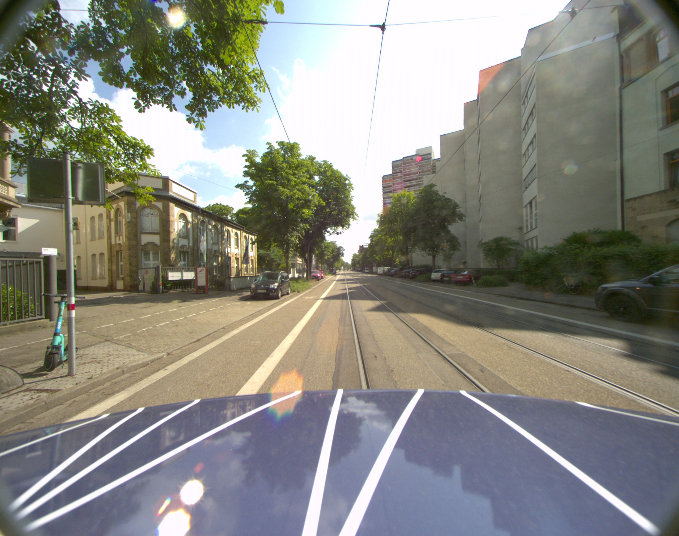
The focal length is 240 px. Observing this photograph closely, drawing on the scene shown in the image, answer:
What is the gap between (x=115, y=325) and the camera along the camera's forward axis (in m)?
7.78

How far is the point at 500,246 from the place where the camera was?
25249 mm

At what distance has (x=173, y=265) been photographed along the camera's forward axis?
20223mm

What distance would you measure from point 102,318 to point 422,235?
27.2 meters

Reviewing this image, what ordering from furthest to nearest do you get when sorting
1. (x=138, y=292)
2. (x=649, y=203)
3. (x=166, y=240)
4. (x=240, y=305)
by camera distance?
(x=166, y=240) → (x=138, y=292) → (x=649, y=203) → (x=240, y=305)

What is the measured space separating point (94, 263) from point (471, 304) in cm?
3203

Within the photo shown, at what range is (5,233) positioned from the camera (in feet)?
76.0

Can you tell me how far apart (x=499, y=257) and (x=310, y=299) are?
69.9 feet

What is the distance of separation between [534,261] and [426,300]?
7.56 m

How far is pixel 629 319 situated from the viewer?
20.4 ft

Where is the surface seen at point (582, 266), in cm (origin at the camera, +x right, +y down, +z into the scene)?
(1135, -20, 1119)

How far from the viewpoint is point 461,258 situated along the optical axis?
42.1 metres

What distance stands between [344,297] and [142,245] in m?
17.3

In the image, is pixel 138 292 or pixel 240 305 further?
pixel 138 292

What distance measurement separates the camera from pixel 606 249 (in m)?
11.9

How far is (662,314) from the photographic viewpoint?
18.4ft

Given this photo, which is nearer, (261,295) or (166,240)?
(261,295)

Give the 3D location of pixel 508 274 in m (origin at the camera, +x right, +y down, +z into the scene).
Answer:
(16.23, 0.39, 23.08)

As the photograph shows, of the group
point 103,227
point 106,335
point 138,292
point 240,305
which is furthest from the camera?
point 103,227

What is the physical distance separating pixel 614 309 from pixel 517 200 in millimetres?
26532

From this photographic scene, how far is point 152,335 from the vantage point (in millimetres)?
6690

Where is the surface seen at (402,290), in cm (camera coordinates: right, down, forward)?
(445, 147, 1722)

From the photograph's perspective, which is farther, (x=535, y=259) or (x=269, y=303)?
(x=535, y=259)
